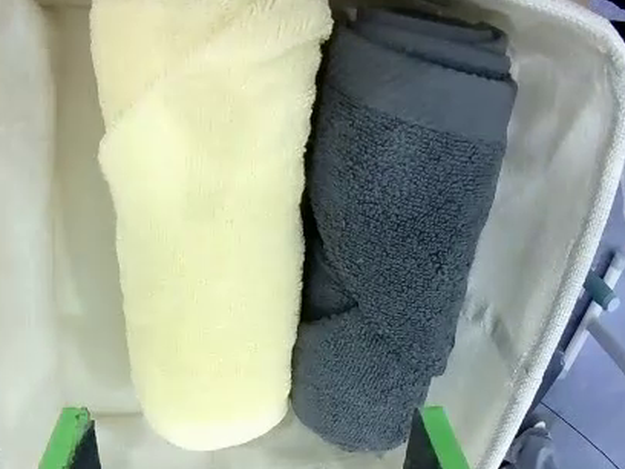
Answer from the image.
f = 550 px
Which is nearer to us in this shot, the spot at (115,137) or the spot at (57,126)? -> the spot at (115,137)
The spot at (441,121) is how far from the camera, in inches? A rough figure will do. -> around 7 inches
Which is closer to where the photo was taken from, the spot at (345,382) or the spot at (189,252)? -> the spot at (189,252)
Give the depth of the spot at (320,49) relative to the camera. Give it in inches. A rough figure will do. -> around 7 inches
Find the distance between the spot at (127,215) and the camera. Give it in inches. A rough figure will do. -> around 7 inches
